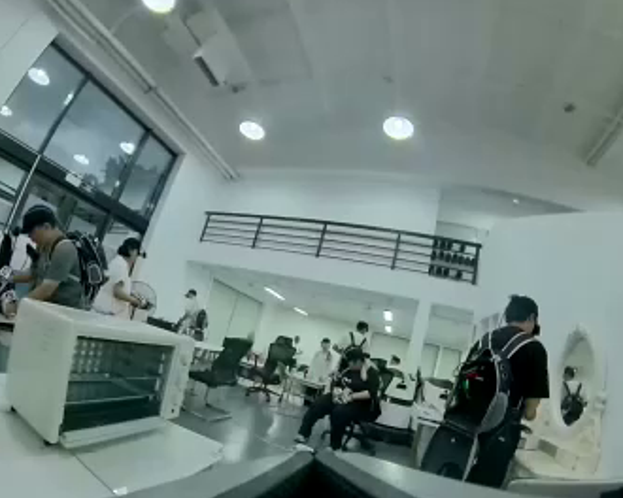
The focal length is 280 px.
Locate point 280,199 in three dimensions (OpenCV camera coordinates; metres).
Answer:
(-0.638, -1.047, 6.022)

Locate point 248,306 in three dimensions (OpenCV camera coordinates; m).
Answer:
(-1.330, 1.179, 5.802)

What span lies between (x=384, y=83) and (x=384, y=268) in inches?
116.75

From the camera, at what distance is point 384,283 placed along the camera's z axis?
4.797 m

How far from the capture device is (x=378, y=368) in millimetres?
3019

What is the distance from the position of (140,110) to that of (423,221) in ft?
17.824

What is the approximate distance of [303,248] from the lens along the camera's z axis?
541.4cm

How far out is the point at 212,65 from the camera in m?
3.979

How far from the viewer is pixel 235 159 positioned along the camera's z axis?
639.7 cm

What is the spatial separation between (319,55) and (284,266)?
3508 mm

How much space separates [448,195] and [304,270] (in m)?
3.153

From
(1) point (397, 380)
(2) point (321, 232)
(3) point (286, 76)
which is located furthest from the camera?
(2) point (321, 232)

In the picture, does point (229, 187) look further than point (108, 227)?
Yes

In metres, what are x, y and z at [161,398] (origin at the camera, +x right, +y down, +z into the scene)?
(-0.412, 0.390, 0.641)

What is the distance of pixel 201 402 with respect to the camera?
296.3 centimetres

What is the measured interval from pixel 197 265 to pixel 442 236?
4907 millimetres

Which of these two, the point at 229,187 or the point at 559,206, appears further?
the point at 229,187

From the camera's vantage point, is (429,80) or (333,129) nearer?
(429,80)

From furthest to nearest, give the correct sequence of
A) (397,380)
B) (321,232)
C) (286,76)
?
(321,232) > (286,76) > (397,380)

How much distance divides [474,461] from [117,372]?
1582mm

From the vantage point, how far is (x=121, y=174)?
4.635 m

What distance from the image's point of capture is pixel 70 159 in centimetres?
371.7

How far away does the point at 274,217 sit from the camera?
5692 millimetres
